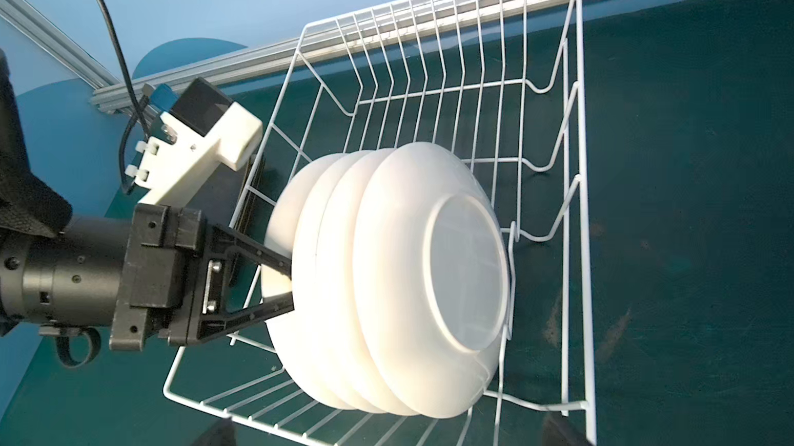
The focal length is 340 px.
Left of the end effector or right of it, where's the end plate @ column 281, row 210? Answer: left
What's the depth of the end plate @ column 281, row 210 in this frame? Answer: 24.6 cm
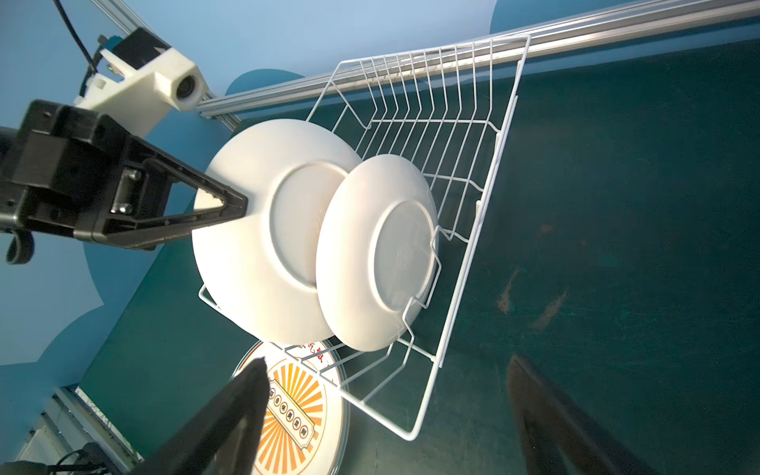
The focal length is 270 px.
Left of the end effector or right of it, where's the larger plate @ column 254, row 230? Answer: left
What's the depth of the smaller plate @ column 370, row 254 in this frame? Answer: 21.5 cm
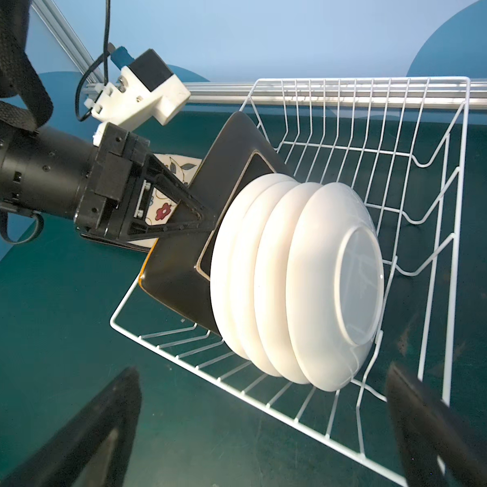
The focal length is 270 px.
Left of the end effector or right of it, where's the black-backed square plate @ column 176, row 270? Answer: left
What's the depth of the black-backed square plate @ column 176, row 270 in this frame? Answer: 23.5 cm
